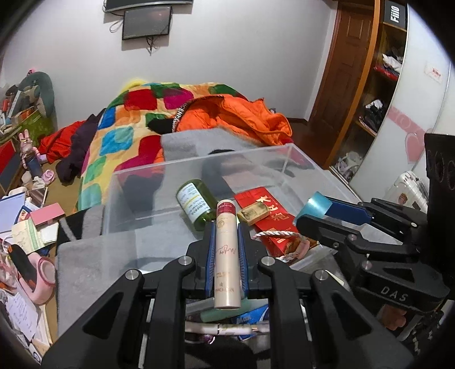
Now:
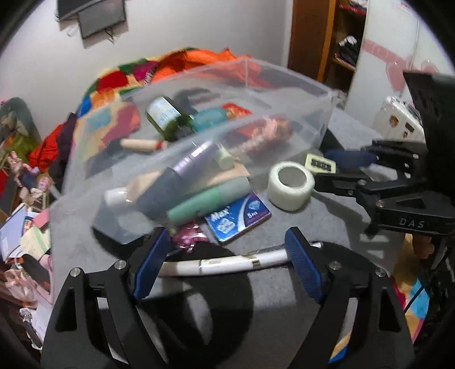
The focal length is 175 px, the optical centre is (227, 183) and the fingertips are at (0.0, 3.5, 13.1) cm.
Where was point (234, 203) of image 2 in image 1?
[255, 310]
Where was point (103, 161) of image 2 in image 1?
[127, 217]
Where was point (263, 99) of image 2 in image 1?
[296, 191]
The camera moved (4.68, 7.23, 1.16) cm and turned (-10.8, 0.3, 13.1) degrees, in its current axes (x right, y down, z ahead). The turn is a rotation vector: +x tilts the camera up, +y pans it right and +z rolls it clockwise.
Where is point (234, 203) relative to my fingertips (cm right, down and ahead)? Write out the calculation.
Same point in image 1: (255, 310)
Lens distortion: too large to triangulate
Depth ≈ 14.7 cm
Right of the camera = (x − centre x) × depth / focal length = (234 − 227) × 14.7 / 175 = 0.6 cm
Down from the camera = (y − centre y) × depth / focal length = (203 − 183) × 14.7 / 175 = 1.7 cm
Offset = (right, down, depth) − fingertips = (0.6, 1.7, 14.7) − (0.0, 3.5, 13.1) = (0.6, -1.8, 1.6) cm
If I closed now, would that point be between the fingertips? no
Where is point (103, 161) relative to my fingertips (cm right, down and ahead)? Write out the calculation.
Same point in image 1: (127, 217)
Lens distortion: too large to triangulate
Depth ≈ 17.9 cm
Right of the camera ≈ -15.7 cm
Down from the camera ≈ -2.8 cm
Offset = (right, down, depth) − fingertips = (-15.7, -2.8, 17.9) − (0.0, 3.5, 13.1) = (-15.7, -6.3, 4.8) cm
If I closed now, would that point be between the fingertips? no
